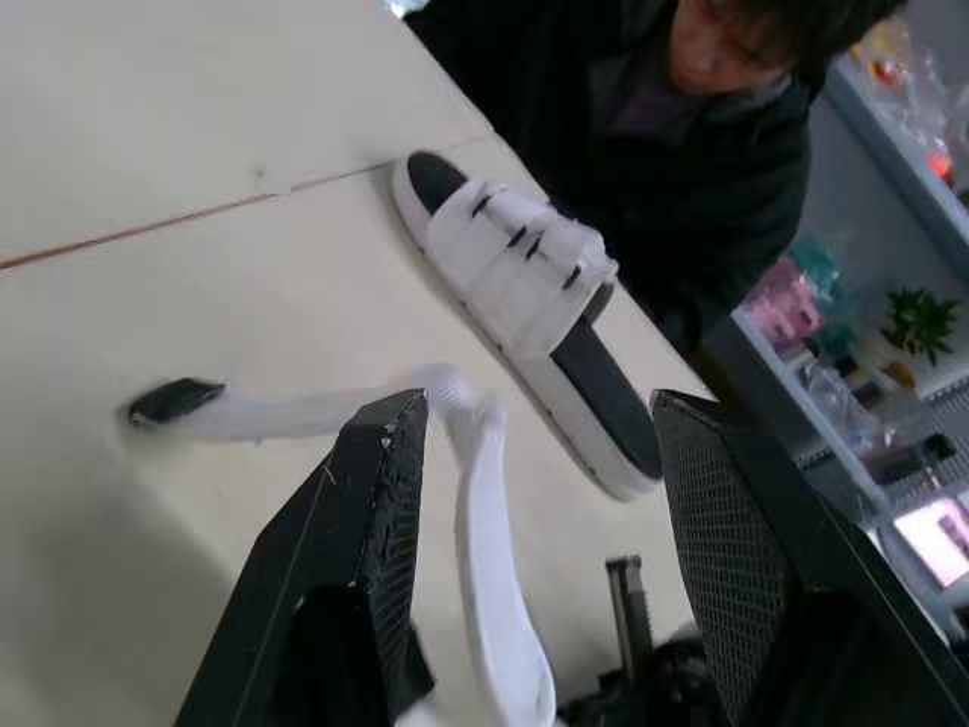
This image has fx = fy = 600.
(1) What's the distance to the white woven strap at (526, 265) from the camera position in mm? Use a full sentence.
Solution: The white woven strap at (526, 265) is at a depth of 361 millimetres.
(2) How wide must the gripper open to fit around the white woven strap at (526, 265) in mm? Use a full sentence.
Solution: The span of the white woven strap at (526, 265) from edge to edge is 108 millimetres.
